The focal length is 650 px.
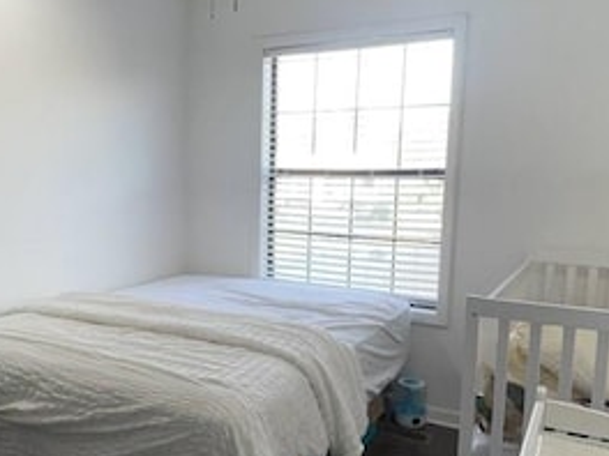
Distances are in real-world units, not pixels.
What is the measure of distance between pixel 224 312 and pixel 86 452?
108 cm

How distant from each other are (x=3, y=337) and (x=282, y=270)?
2.12 metres

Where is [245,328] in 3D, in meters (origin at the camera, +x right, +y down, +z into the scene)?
(-0.26, 0.42, 2.70)

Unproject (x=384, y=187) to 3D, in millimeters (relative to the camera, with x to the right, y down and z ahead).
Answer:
(440, -229, 3972)

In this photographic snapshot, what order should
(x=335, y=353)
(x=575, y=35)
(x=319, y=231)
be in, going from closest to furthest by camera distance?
(x=335, y=353)
(x=575, y=35)
(x=319, y=231)

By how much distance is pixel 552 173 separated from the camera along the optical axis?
3539mm

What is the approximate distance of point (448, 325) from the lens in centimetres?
376

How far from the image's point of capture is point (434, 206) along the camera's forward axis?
3.84 m

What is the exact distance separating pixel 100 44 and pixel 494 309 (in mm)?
2650

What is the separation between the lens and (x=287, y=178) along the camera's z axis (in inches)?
167

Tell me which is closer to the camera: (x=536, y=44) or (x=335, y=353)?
(x=335, y=353)

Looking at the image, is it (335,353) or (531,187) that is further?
(531,187)

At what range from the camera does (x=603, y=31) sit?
3415mm

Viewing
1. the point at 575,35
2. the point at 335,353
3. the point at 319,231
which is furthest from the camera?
the point at 319,231

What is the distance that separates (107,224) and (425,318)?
1.92 meters

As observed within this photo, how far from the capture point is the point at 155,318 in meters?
2.82

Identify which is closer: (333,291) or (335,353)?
(335,353)

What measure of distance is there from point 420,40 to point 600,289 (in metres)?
1.59

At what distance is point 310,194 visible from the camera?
165 inches

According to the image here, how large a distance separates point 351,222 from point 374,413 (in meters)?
1.19

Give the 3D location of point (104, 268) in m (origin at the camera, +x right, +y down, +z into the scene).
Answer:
(-1.20, 0.24, 3.76)

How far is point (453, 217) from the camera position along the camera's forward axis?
373cm

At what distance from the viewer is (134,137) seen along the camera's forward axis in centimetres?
396
